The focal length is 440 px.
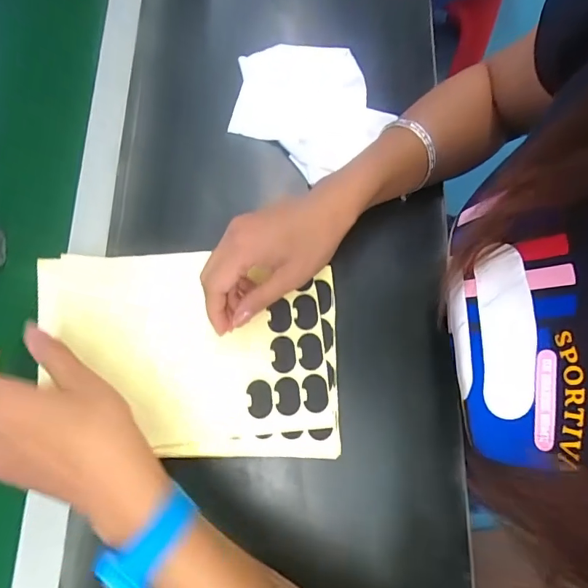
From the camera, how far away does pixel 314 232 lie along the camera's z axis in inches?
12.33

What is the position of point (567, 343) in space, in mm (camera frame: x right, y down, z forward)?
(142, 25, 229)

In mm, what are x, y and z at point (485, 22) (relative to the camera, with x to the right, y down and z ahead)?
(418, -592, 913)

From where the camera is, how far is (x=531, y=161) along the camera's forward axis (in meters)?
0.22

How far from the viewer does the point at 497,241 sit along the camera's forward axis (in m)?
0.26

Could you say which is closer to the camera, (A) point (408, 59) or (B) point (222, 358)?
(B) point (222, 358)

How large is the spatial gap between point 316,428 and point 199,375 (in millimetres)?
99

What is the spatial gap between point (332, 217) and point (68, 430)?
0.21 metres

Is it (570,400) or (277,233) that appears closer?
(570,400)

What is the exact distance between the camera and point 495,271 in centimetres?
26.5

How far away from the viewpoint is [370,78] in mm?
431

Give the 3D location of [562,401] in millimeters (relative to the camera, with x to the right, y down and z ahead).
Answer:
(137, 54, 226)

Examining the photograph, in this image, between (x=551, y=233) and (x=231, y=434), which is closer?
(x=551, y=233)

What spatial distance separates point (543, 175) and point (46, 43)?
55.6cm

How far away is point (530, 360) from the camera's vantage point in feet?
0.81

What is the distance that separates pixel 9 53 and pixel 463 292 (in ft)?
1.83

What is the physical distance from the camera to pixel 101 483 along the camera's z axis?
23.9 centimetres

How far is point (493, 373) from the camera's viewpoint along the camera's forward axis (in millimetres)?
266

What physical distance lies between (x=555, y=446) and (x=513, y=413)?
2.9 centimetres

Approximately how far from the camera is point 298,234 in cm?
30.9

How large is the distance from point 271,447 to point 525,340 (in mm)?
197

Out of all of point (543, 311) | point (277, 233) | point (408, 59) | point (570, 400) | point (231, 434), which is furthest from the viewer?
point (408, 59)

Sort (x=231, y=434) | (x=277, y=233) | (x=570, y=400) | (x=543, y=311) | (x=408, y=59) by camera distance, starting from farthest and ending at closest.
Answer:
(x=408, y=59), (x=231, y=434), (x=277, y=233), (x=543, y=311), (x=570, y=400)
